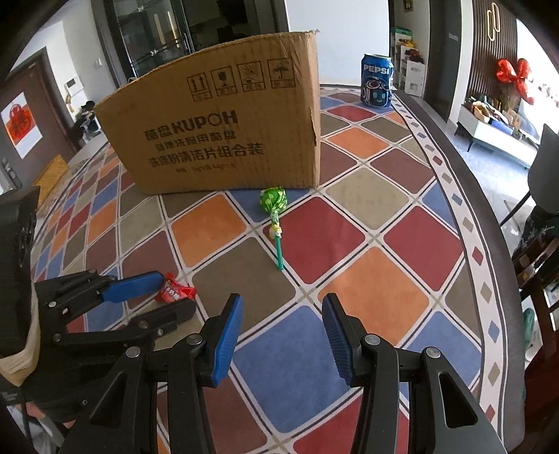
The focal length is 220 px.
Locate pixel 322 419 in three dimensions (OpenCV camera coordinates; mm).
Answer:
(24, 111, 97)

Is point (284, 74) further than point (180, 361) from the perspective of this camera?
Yes

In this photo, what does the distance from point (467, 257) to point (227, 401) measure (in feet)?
0.757

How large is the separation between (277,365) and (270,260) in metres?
0.082

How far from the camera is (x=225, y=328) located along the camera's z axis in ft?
0.266

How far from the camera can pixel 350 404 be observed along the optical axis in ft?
0.332

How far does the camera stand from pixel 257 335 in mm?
139

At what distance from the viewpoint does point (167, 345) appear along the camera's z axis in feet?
0.453

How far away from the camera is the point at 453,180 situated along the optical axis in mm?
202

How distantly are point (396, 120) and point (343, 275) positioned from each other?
1.031 ft

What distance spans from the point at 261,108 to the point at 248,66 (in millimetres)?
36

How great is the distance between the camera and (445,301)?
0.423 feet

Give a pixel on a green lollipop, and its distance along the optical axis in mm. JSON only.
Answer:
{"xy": [273, 204], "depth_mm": 183}

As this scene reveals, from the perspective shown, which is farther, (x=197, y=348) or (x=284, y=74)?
(x=284, y=74)

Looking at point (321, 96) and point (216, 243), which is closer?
point (216, 243)

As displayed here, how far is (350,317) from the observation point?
0.091 m

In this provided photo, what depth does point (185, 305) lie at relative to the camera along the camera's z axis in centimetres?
14.0

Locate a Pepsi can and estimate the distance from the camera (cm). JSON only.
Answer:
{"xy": [376, 81], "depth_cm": 28.4}

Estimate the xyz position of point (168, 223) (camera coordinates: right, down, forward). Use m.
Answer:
(-0.127, -0.019, 0.215)

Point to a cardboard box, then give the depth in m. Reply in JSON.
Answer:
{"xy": [223, 122], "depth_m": 0.153}
